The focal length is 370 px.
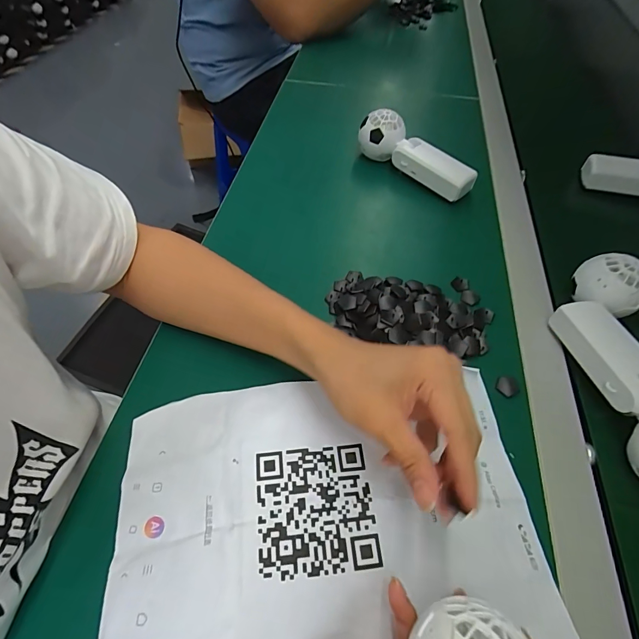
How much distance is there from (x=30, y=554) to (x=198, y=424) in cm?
12.5

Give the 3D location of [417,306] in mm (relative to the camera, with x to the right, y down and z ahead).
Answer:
(97, -13, 369)

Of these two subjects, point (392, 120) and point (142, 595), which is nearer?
point (142, 595)

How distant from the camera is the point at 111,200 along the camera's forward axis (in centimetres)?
30.9

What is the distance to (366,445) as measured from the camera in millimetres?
299

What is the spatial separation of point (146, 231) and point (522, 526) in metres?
0.39

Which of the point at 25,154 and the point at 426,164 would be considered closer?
the point at 25,154

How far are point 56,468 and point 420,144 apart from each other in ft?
1.67

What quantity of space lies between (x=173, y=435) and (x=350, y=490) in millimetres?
146

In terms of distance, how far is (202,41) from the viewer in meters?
0.94

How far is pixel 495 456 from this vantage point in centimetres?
29.7

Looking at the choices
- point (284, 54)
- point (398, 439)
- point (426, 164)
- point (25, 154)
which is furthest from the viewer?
point (284, 54)

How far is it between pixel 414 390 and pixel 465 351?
0.15 metres

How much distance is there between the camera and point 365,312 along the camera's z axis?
368 millimetres

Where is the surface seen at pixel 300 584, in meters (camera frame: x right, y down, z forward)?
(-0.013, 0.177, 0.248)

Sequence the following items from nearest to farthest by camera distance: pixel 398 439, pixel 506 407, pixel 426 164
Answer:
1. pixel 398 439
2. pixel 506 407
3. pixel 426 164

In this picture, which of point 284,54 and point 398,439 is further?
point 284,54

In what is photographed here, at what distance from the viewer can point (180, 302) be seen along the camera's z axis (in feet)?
1.09

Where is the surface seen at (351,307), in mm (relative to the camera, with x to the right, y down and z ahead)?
(32, -12, 369)

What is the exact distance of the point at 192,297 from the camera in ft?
1.08

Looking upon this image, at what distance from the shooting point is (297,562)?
25.5cm

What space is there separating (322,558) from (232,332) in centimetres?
18.3

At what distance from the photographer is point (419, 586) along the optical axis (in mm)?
247
